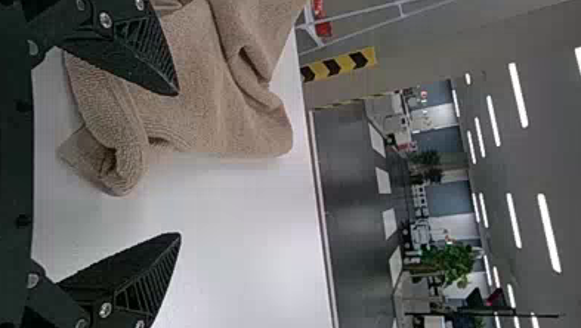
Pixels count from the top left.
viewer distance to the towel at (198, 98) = 27.5 cm
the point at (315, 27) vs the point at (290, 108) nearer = the point at (290, 108)
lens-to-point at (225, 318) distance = 31.6 cm
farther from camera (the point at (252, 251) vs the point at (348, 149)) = the point at (348, 149)
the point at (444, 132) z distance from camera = 1103.1 cm
